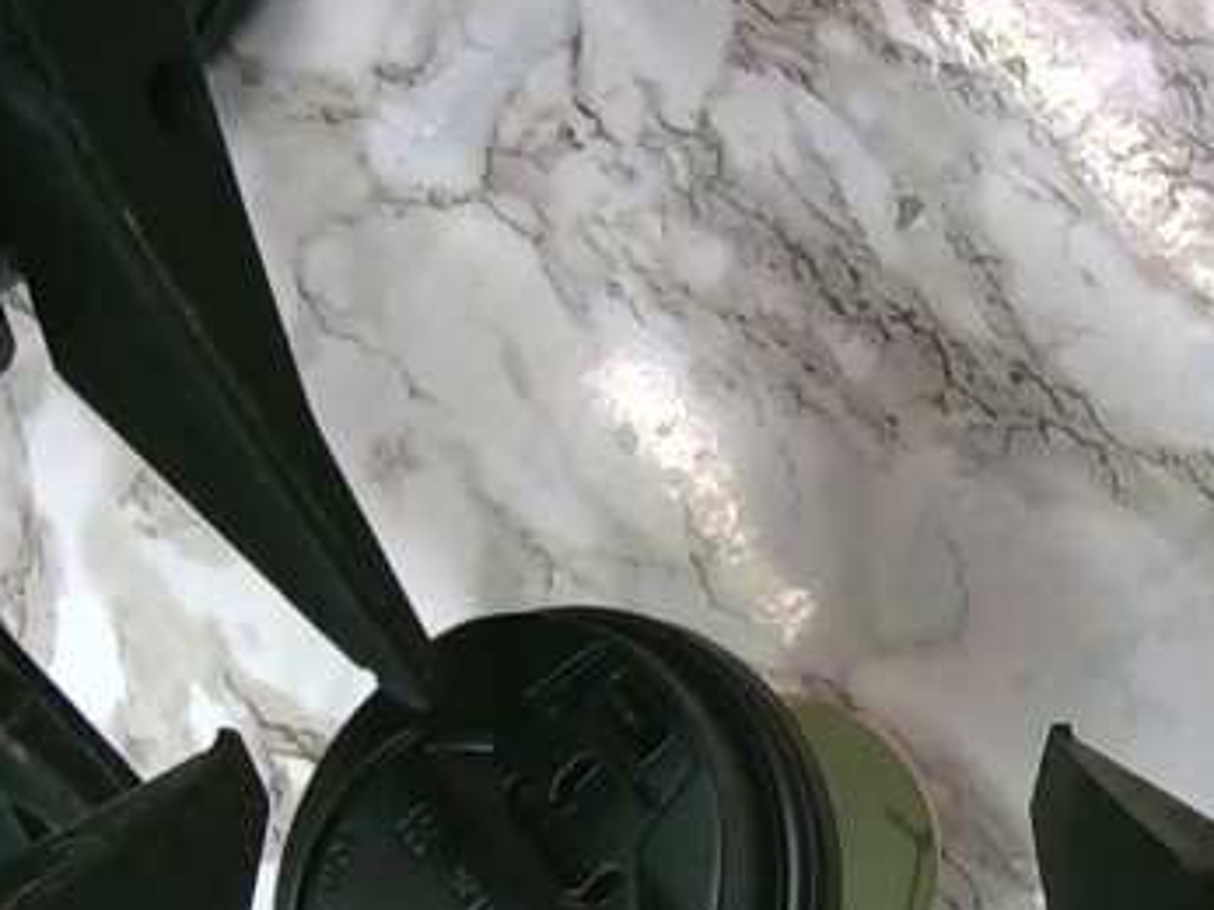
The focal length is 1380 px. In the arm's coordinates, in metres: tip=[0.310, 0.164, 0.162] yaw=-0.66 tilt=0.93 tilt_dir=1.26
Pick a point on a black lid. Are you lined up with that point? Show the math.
Black lid: at (561, 894)
Going straight down, the gripper lands at: (791, 738)
Offset right in the image ≈ -0.027 m
Offset up in the image ≈ -0.021 m
Image right, in the arm's axes = (cos(yaw), sin(yaw)) = (cos(-0.66), sin(-0.66)) = (0.790, -0.613)
Image up, in the arm's axes = (-sin(yaw), cos(yaw)) = (0.613, 0.790)
Move = offset right × image right + offset up × image up = -0.027 × (0.790, -0.613) + (-0.021) × (0.613, 0.790) = (-0.034, 0.000) m
New position = tip + move = (0.310, 0.164) + (-0.034, 0.000) = (0.276, 0.164) m
Distance to move = √((-0.034)² + 0.000²) = 0.034 m
Lined up (within 0.02 m)? 0.034 ≥ 0.02, so no
